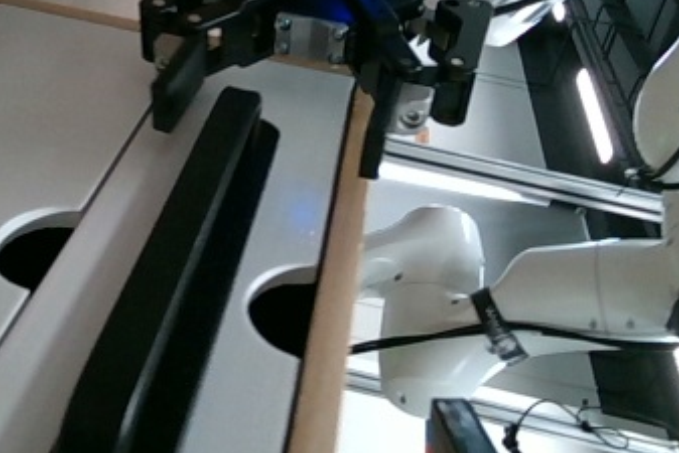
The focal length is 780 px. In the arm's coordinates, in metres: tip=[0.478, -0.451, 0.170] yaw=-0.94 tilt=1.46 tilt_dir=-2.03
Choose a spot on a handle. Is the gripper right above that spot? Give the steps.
Handle: pixel (160, 337)
Spot straight below the gripper: (123, 398)
Error right in the image ≈ 0.015 m
Error up in the image ≈ -0.012 m (as if seen from straight overhead; perspective puts the point's pixel above the landing spot)
Image right, in the arm's axes = (cos(yaw), sin(yaw)) = (cos(-0.94), sin(-0.94)) = (0.590, -0.808)
Image up, in the arm's axes = (-sin(yaw), cos(yaw)) = (0.808, 0.590)
Move = error right × image right + error up × image up = 0.015 × (0.590, -0.808) + (-0.012) × (0.808, 0.590) = (-0.001, -0.019) m
Target = tip + move = (0.478, -0.451) + (-0.001, -0.019) = (0.477, -0.470) m
Distance to move = √((-0.001)² + (-0.019)²) = 0.019 m
Lined up (within 0.02 m)? 0.019 < 0.02, so yes
